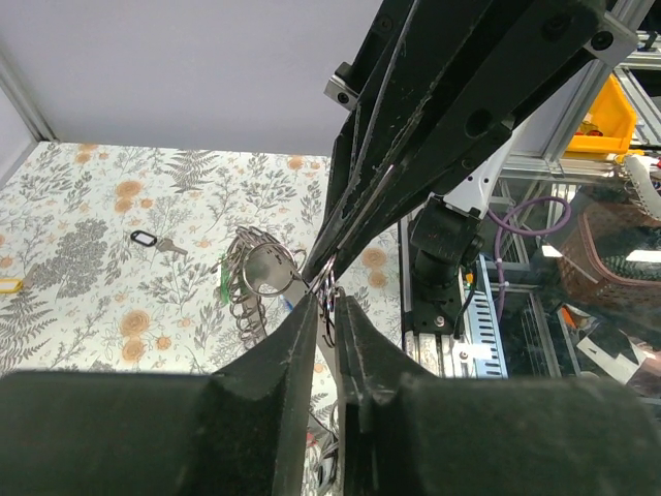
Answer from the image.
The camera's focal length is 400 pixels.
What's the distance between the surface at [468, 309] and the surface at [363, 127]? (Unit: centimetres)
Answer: 46.2
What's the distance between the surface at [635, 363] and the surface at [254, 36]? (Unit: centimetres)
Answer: 75.0
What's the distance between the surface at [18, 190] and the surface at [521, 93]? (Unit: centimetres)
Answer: 85.2
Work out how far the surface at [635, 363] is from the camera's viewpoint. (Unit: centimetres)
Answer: 53.0
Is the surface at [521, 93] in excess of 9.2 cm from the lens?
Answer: yes
